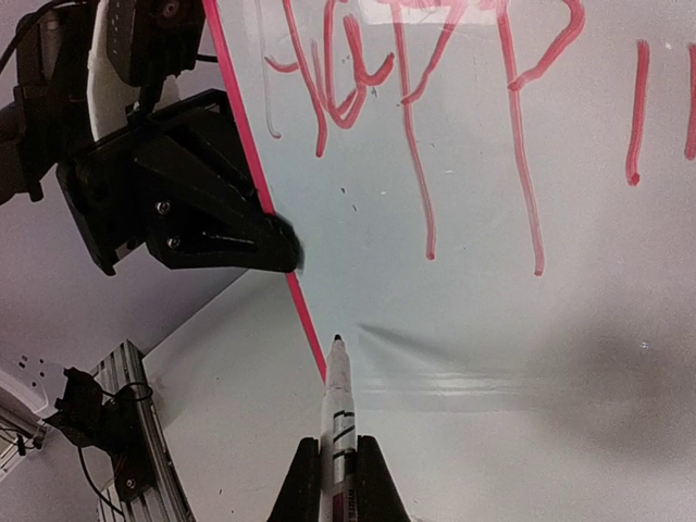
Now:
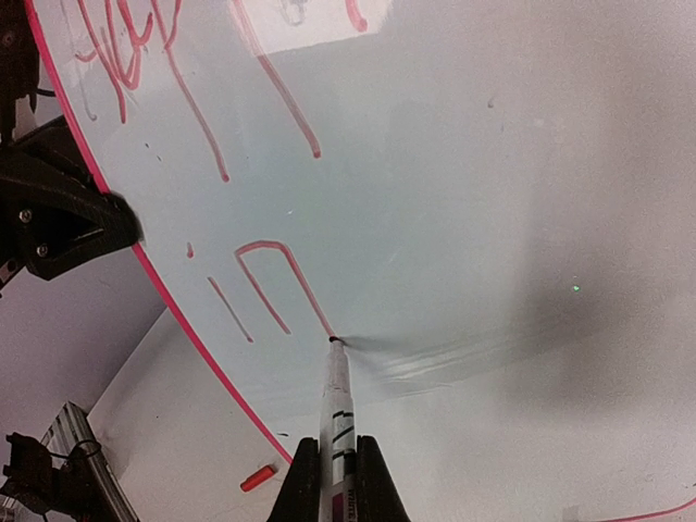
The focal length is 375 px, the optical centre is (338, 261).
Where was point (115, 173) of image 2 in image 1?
[288, 198]
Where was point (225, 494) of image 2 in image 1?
[270, 472]
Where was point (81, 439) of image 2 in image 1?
[132, 380]
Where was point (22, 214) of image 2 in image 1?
[160, 205]
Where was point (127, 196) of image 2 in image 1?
[296, 224]
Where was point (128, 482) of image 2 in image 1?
[173, 434]
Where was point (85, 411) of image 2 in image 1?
[142, 353]
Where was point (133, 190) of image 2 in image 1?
[308, 222]
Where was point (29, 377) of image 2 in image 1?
[95, 310]
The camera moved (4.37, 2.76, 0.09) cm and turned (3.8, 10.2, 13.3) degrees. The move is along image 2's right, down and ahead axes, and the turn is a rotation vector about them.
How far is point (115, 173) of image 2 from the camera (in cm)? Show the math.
Same point in image 1: (288, 198)
Lens distortion: too large to triangulate
Depth ≈ 12.7 cm
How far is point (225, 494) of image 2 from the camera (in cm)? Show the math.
Same point in image 1: (270, 472)
Lens distortion: too large to triangulate
Depth ≈ 35.2 cm
